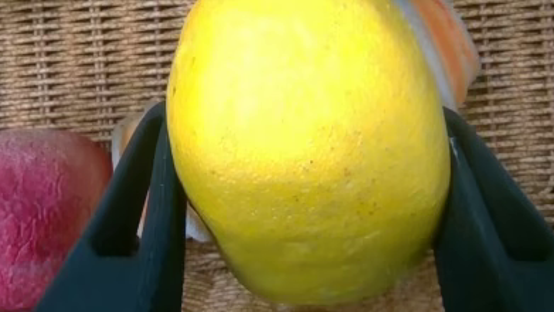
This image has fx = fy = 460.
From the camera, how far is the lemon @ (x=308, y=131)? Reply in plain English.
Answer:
From the lens, the lemon @ (x=308, y=131) is about 0.090 m away.
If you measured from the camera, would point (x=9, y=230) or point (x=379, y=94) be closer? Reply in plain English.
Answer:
For point (x=9, y=230) versus point (x=379, y=94), closer to the camera is point (x=379, y=94).
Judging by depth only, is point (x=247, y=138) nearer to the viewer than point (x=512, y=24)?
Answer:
Yes.
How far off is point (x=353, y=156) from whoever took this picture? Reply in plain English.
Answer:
The distance from the camera to point (x=353, y=156) is 0.091 m.
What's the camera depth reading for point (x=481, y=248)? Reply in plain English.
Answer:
Point (x=481, y=248) appears at a camera distance of 0.092 m.
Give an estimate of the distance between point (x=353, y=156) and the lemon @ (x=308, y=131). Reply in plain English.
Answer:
Point (x=353, y=156) and the lemon @ (x=308, y=131) sit about 0.010 m from each other.
